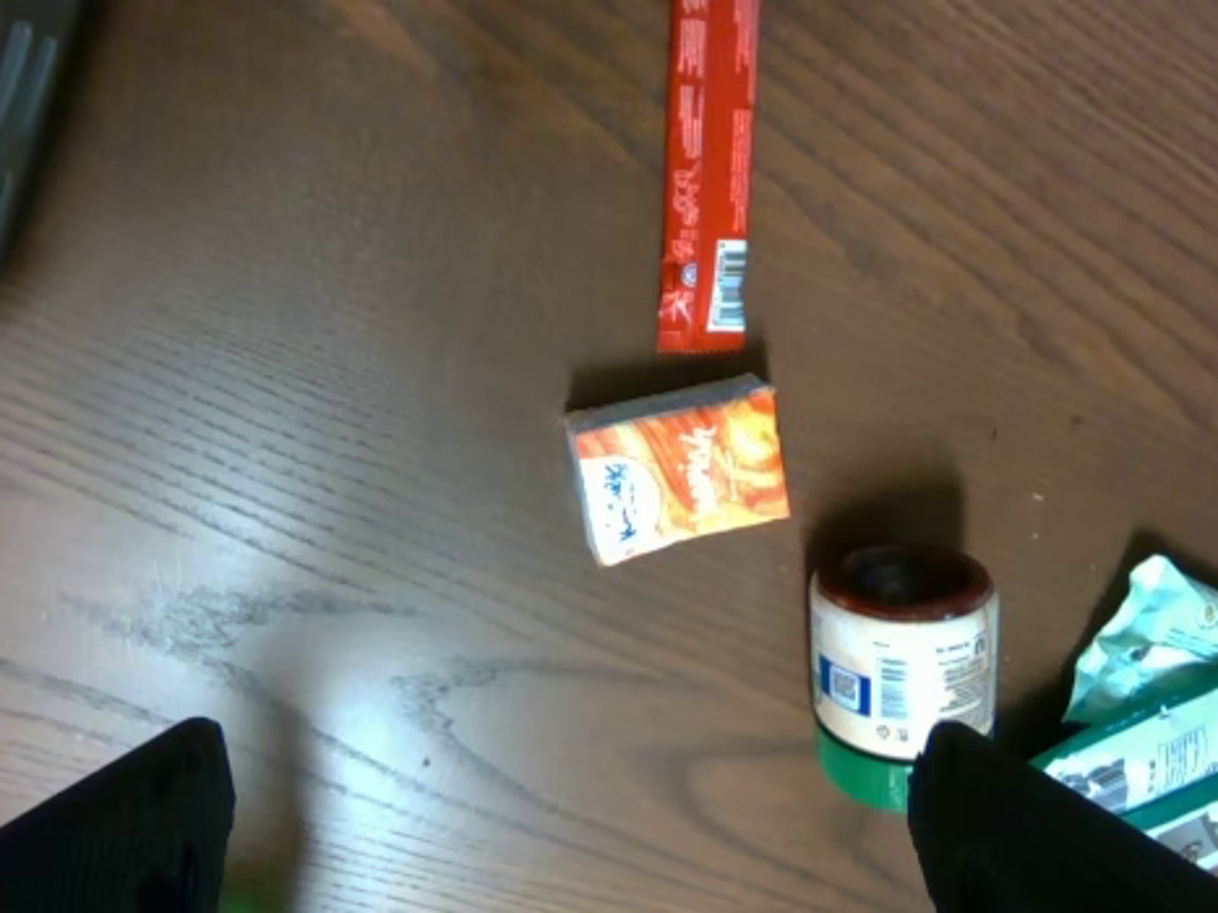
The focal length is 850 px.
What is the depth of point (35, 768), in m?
0.32
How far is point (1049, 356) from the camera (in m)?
0.34
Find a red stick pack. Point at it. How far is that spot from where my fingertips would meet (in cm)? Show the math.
Where the fingertips would meet: at (556, 770), depth ≈ 9.5 cm
Red stick pack: at (695, 95), depth ≈ 28.4 cm
Forward = object depth - fingertip depth = 28.4 - 9.5 = 18.9 cm
Right of the fingertips ≈ 4.5 cm
Down from the fingertips ≈ -16.0 cm
Total distance = √(forward² + right² + down²) = √(18.9² + 4.5² + (-16.0)²) = 25.2 cm
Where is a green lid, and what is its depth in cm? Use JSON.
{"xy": [867, 778], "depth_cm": 32.1}
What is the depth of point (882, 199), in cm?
31.3
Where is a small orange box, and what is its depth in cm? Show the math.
Location: (676, 455)
Edge pixels: (583, 491), (777, 449)
Size in pixels = √((777 - 583)² + (491 - 449)²) = 198 px
Actual size ≈ 7.0 cm
Depth = focal length × actual size / size in pixels = 850 × 7.0 / 198 = 30.1 cm
